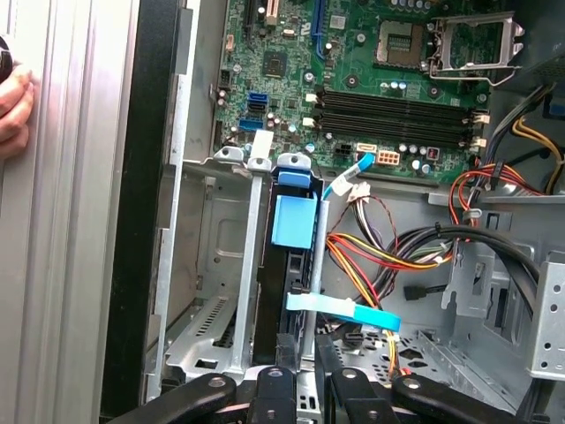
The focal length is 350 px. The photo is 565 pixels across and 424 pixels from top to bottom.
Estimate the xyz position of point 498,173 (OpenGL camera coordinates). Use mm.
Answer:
(174, 35, -279)

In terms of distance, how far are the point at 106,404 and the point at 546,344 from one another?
228mm

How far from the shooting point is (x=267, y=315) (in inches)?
7.54

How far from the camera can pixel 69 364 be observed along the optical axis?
357mm

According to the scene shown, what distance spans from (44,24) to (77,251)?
0.739 feet

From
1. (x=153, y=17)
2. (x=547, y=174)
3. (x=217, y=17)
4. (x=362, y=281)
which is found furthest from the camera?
(x=547, y=174)

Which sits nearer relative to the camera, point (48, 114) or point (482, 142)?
point (482, 142)

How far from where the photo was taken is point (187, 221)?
28.7 centimetres

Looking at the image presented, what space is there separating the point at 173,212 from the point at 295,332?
0.09 metres

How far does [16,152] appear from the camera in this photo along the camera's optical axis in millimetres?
341

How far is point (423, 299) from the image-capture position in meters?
0.34

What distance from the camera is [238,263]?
343 millimetres

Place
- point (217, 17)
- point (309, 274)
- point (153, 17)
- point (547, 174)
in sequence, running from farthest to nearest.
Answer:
point (547, 174) → point (217, 17) → point (309, 274) → point (153, 17)

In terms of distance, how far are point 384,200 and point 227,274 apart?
0.17m

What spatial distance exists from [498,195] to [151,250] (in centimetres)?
28.3

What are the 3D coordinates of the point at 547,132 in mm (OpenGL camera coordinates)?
(251, 80, -327)

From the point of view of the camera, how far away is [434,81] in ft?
1.04

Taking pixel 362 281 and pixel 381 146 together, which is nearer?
pixel 362 281

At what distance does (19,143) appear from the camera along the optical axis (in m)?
0.33

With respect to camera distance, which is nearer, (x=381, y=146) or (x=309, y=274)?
(x=309, y=274)

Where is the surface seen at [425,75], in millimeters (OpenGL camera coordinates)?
(132, 130, -318)

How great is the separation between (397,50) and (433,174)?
118 millimetres

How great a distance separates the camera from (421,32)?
0.32 m
